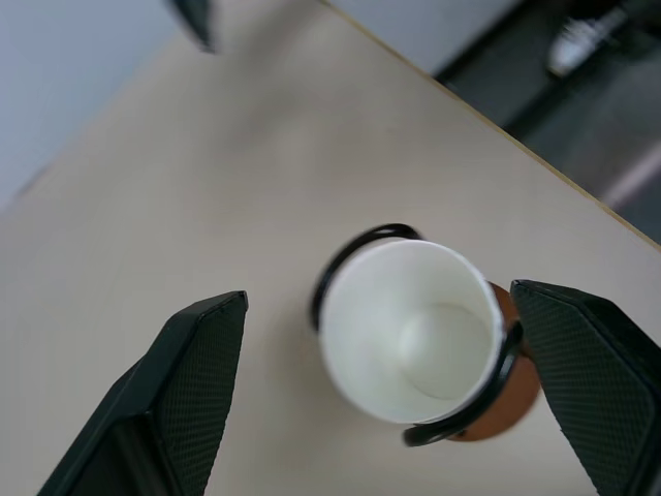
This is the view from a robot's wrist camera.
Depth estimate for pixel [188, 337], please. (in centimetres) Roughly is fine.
Roughly 7 centimetres.
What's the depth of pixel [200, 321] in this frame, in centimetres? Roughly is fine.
About 8 centimetres.
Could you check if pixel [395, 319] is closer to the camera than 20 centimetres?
No
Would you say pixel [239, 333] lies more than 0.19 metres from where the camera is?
No
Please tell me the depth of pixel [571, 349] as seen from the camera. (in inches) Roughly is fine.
3 inches or so.
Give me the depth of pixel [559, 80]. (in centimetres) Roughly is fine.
Its depth is about 96 centimetres.
